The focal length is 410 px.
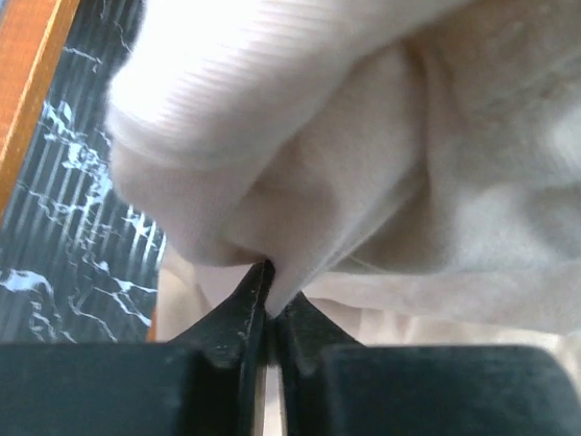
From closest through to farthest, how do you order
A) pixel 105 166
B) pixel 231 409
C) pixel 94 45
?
pixel 231 409 < pixel 105 166 < pixel 94 45

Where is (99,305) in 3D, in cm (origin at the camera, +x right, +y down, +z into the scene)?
(-13.0, 5.9, 27.2)

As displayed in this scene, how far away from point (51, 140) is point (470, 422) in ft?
1.098

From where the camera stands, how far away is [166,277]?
0.838 feet

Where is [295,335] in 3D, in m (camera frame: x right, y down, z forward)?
(0.001, 0.024, 0.083)

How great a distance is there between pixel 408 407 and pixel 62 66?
0.360 m

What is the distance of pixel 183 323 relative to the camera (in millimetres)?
256

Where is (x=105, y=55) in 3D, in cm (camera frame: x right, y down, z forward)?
(-14.4, -12.7, 31.4)

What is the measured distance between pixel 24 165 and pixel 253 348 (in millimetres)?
289

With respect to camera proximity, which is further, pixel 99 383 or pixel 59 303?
pixel 59 303

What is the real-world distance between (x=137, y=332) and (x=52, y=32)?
19.2 cm

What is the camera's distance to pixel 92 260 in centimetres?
27.8

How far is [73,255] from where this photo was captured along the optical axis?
278 millimetres

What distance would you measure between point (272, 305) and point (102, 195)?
0.752 ft

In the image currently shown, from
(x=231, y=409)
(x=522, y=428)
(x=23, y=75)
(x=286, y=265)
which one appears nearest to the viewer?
(x=522, y=428)

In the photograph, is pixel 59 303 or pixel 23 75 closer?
pixel 23 75

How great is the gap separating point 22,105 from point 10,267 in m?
0.188

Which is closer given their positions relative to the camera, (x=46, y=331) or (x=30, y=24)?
(x=30, y=24)

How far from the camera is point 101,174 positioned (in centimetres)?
29.2

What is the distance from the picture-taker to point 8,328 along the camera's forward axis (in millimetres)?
264

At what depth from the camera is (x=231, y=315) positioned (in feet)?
0.311

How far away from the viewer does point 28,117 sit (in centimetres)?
13.7

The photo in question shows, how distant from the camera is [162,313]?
0.811ft
